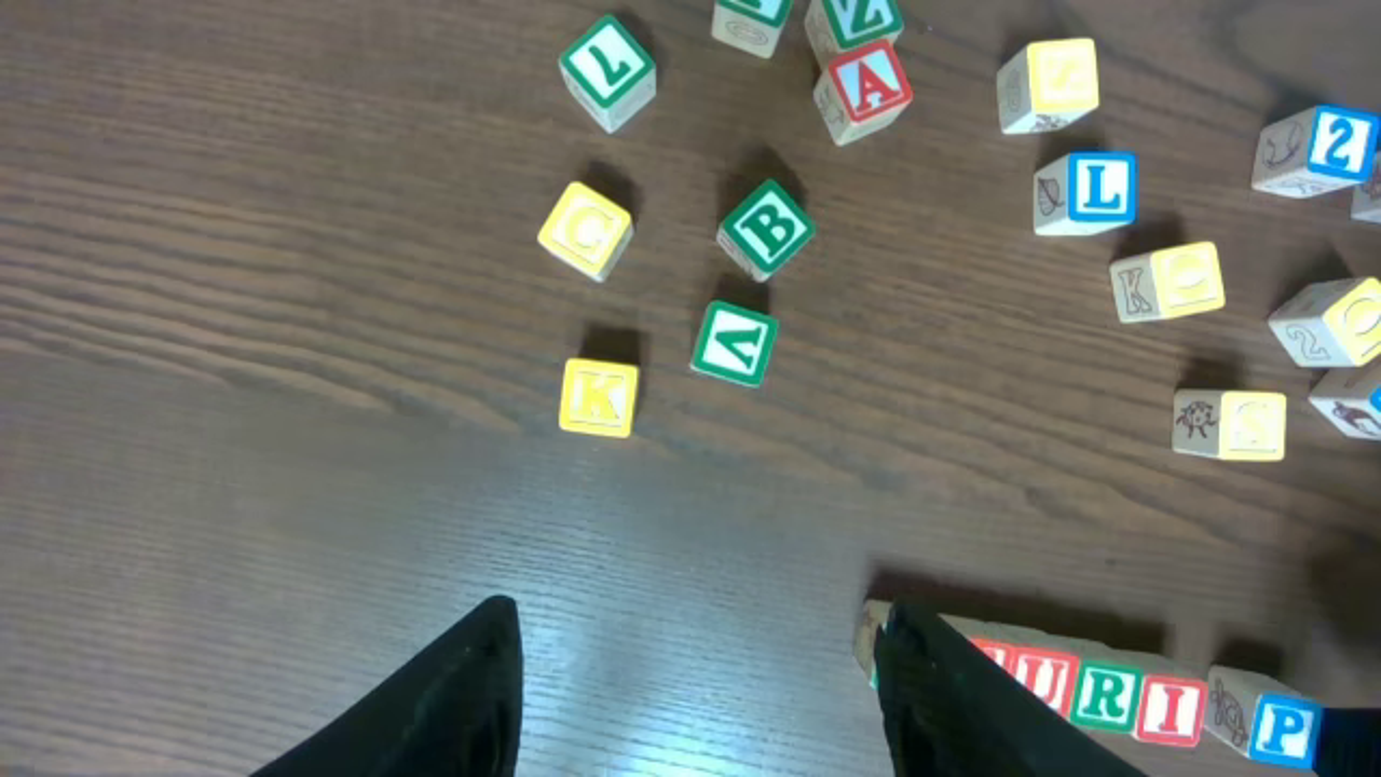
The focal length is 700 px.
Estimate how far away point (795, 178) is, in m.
0.326
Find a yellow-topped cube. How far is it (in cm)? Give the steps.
Position in the image: (588, 229)
Endpoints: (552, 210), (623, 252)
Apparent size = sqrt((623 - 552)^2 + (252 - 210)^2) = 82 px
Physical size: about 3.4 cm
Distance = focal length * physical size / apparent size = 700 * 3.4 / 82 = 29.0 cm
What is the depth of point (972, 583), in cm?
33.4
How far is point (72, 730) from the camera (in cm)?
32.0
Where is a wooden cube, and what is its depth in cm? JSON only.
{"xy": [1047, 76], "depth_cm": 29.9}
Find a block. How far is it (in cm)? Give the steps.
Position in the image: (607, 63)
Endpoints: (580, 40), (639, 108)
Apparent size = sqrt((639 - 580)^2 + (108 - 40)^2) = 90 px
Physical size: about 3.7 cm
Distance = focal length * physical size / apparent size = 700 * 3.7 / 90 = 28.8 cm
